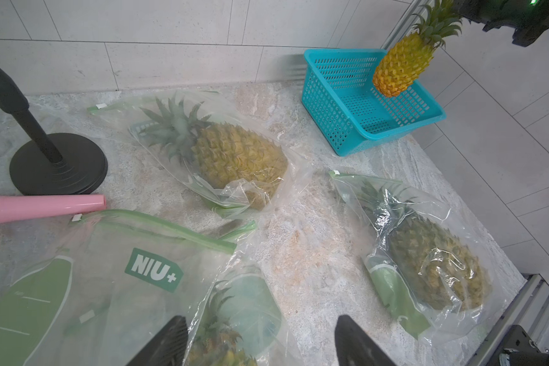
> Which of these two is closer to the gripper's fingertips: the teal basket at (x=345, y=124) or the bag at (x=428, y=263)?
bag
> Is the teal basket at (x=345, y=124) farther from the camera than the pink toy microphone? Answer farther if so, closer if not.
farther
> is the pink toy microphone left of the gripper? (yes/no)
Yes
